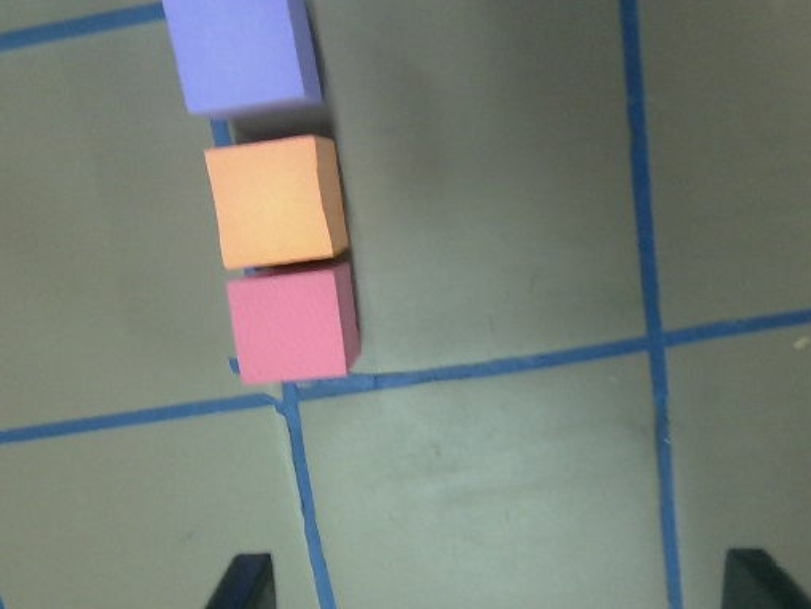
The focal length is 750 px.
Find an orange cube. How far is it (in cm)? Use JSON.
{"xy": [279, 204], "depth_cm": 38.4}
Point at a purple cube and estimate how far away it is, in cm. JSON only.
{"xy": [244, 48], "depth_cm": 36.0}
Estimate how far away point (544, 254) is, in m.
0.45
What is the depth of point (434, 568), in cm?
51.6
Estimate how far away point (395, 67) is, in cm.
42.3
